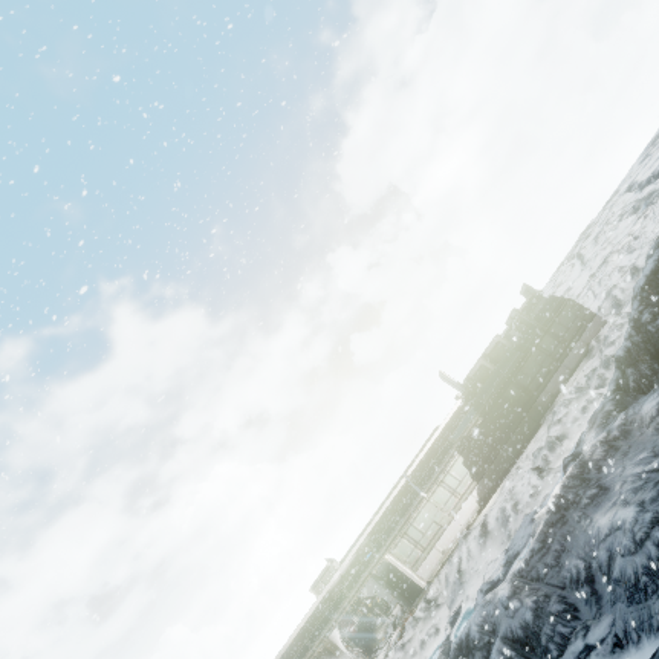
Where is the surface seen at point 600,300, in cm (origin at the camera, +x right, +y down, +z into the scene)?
(1918, -197, 3292)

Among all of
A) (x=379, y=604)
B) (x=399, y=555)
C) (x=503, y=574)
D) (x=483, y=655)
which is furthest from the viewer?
(x=379, y=604)

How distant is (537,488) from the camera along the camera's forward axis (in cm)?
2032

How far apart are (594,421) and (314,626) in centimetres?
2220

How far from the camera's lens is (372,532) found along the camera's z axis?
2954cm

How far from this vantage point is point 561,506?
469 inches

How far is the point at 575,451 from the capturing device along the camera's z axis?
61.6ft

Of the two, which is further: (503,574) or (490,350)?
(490,350)

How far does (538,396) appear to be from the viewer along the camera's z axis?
26.7 metres

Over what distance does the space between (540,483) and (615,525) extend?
11.5 meters

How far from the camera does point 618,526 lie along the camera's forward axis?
9592 millimetres

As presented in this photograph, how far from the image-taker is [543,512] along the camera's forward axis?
12.9m

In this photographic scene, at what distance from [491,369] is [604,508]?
19291mm

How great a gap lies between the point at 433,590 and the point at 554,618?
16.4 m

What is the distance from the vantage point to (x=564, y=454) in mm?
20927

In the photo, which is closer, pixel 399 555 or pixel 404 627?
pixel 404 627

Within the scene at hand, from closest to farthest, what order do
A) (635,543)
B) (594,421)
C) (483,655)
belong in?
(635,543) < (483,655) < (594,421)

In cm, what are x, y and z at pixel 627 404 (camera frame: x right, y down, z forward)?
(969, 244, 1477)

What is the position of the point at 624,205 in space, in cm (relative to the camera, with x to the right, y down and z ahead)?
(2875, -1184, 4578)

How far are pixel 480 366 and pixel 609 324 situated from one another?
7.63 metres

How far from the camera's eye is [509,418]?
2681cm

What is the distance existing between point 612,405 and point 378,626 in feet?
87.9

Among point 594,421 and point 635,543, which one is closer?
point 635,543
